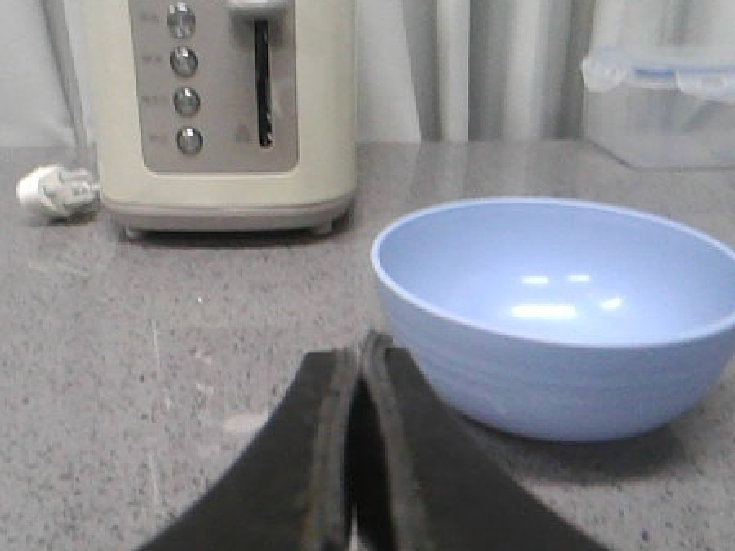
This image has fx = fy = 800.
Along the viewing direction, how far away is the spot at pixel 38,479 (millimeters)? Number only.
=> 265
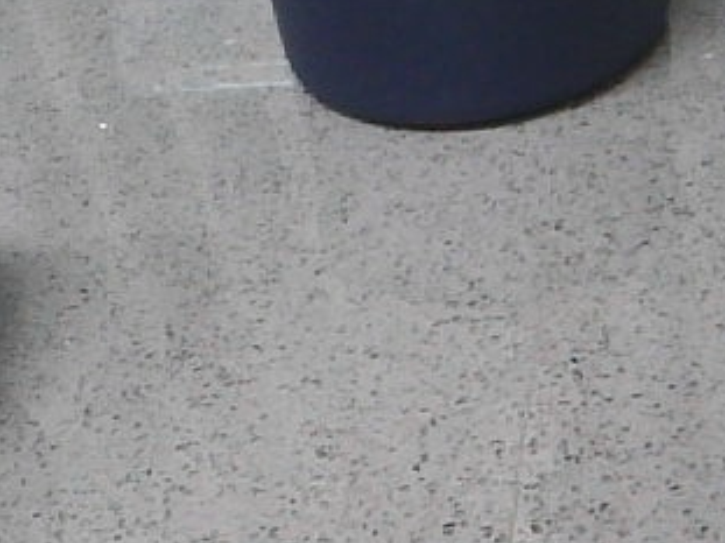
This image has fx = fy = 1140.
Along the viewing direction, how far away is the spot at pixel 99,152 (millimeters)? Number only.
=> 465
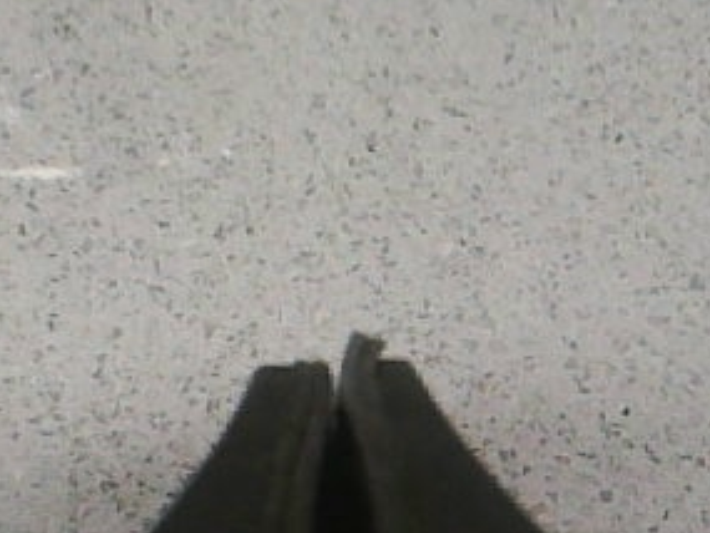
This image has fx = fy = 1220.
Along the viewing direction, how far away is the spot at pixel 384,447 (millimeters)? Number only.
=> 103
